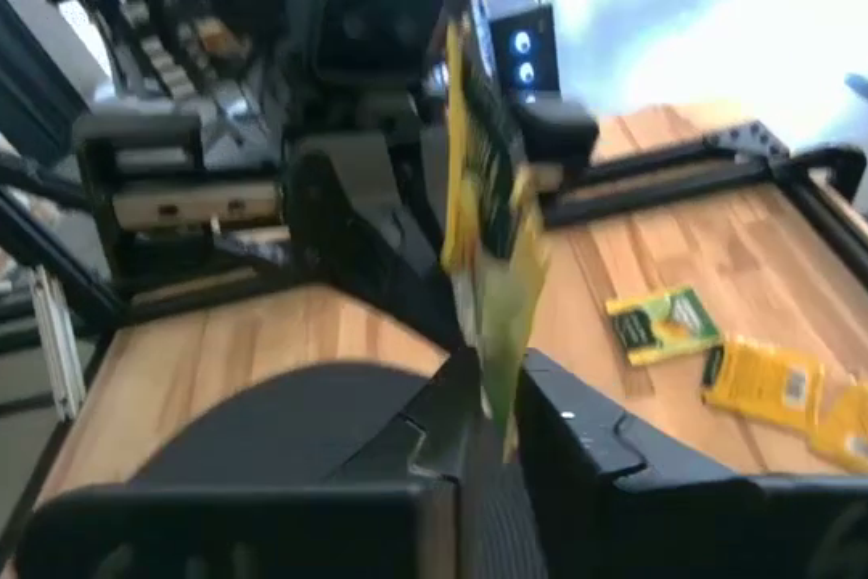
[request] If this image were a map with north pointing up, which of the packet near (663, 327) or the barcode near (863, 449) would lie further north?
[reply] the packet
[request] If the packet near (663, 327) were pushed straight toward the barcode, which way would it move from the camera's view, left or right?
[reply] right
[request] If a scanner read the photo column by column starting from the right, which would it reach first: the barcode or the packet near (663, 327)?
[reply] the barcode
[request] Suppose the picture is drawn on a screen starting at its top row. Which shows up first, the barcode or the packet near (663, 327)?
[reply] the packet
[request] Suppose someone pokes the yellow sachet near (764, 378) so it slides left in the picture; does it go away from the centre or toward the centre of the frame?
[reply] toward the centre
